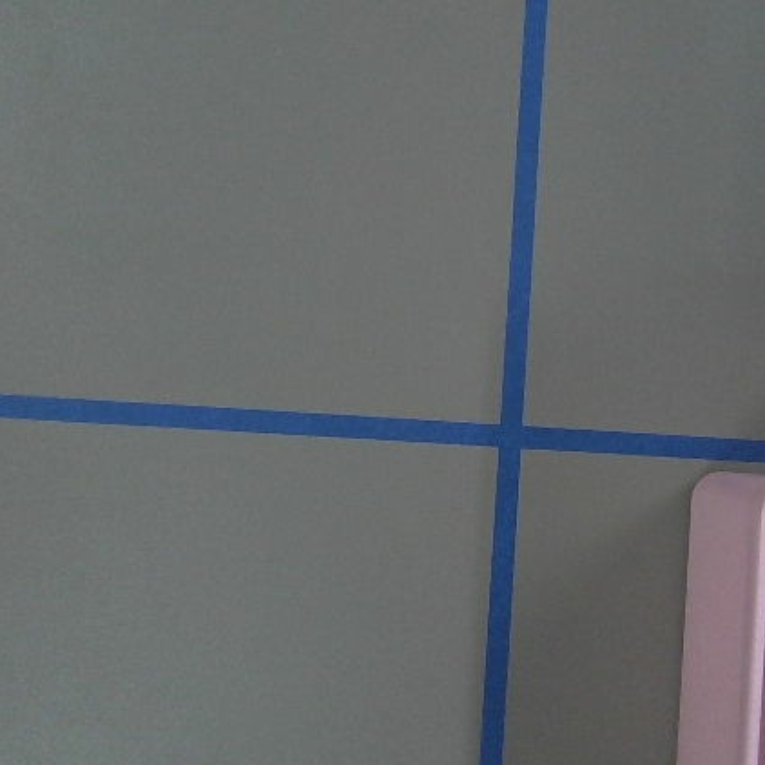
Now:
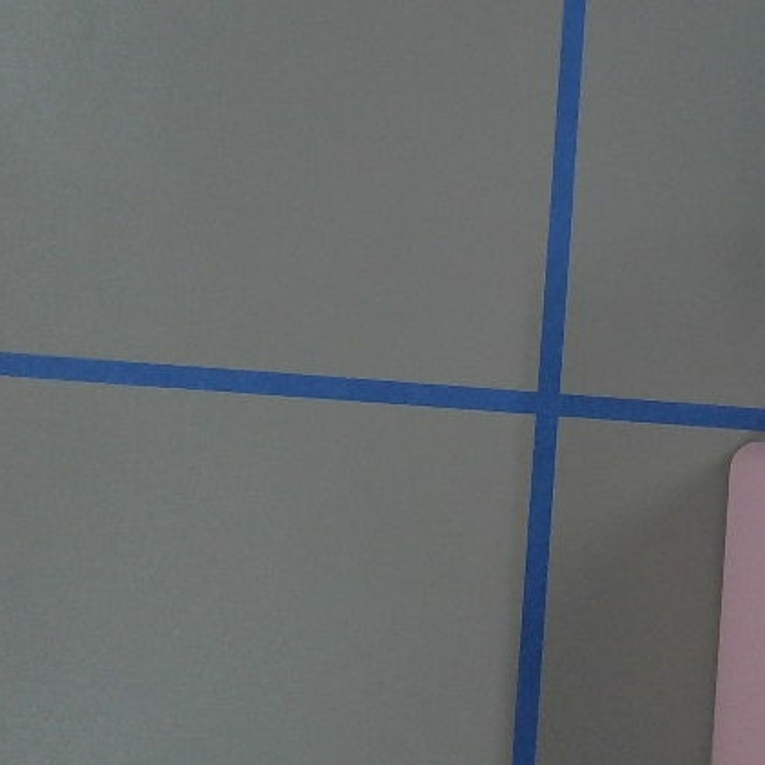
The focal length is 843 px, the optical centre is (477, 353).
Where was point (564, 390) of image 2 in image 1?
[527, 422]
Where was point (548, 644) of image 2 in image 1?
[513, 675]
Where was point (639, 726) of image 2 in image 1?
[604, 754]
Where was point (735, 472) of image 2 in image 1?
[695, 505]
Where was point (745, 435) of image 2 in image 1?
[706, 466]
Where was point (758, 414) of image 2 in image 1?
[721, 443]
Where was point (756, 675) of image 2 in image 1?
[714, 710]
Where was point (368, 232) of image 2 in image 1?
[329, 267]
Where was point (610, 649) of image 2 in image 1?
[574, 680]
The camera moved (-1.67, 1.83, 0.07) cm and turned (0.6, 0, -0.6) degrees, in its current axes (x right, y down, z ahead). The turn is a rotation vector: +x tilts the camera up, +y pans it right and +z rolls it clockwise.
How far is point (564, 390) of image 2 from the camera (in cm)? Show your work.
Same point in image 1: (527, 422)
Lens distortion: small
Corrected for the turn = (527, 422) rotated by (-0.6, 0, 0.6) degrees = (526, 431)
Shift in y = 431 − 390 = 41 px
Pixels from centre = 431 − 353 = 78 px
Depth = (focal length × move down − pixels from centre × move ahead) / shift = (843 × 1.83 − 78 × 0.07) / 41 = (1542.69 − 5.46) / 41 = 1537.23 / 41 = 37.5 cm
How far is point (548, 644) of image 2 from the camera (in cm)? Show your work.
Same point in image 1: (513, 675)
Lens distortion: small
Corrected for the turn = (513, 675) rotated by (-0.6, 0, 0.6) degrees = (510, 686)
Shift in y = 686 − 644 = 42 px
Pixels from centre = 686 − 353 = 333 px
Depth = (focal length × move down − pixels from centre × move ahead) / shift = (843 × 1.83 − 333 × 0.07) / 42 = (1542.69 − 23.31) / 42 = 1519.38 / 42 = 36.2 cm
